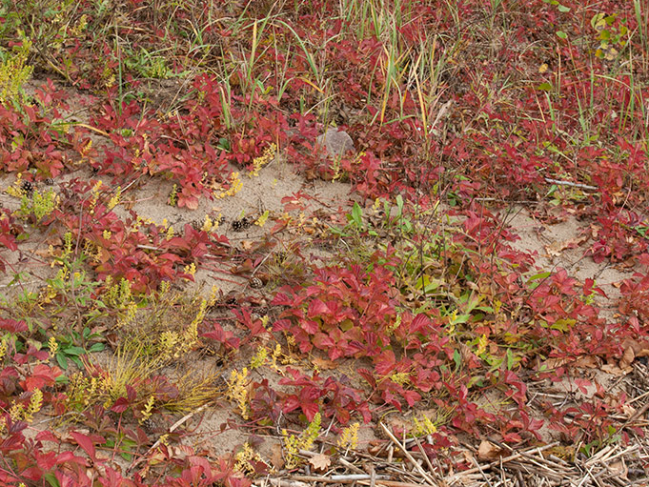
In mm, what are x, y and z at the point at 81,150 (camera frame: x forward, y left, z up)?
(4385, 1277, 491)

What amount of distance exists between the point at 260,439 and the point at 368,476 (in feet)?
1.39

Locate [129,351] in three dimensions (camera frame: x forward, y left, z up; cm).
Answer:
(326, 76, -42)

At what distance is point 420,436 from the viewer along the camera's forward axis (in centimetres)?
317

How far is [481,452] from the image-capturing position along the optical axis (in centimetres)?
314

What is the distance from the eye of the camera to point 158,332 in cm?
334

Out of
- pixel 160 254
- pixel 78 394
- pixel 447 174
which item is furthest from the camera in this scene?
pixel 447 174

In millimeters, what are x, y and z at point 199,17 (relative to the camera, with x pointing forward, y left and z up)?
(5580, 837, 1515)

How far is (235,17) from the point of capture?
5696 millimetres

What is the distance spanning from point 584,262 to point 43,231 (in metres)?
2.71

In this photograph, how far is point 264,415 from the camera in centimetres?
314

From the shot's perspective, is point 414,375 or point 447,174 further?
point 447,174

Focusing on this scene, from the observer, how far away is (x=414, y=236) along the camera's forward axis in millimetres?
4072

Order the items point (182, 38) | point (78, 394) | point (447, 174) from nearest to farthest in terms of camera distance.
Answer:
point (78, 394) → point (447, 174) → point (182, 38)

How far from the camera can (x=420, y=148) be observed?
4.80 m

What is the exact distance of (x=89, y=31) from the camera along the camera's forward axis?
17.9 ft

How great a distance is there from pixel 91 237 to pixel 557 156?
2.81m

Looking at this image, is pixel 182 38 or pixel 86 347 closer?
pixel 86 347

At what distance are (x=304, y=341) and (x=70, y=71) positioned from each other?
2.66 meters

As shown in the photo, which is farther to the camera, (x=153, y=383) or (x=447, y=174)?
(x=447, y=174)

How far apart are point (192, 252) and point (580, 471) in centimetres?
188

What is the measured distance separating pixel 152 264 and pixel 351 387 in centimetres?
102

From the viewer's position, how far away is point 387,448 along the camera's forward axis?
3.10m
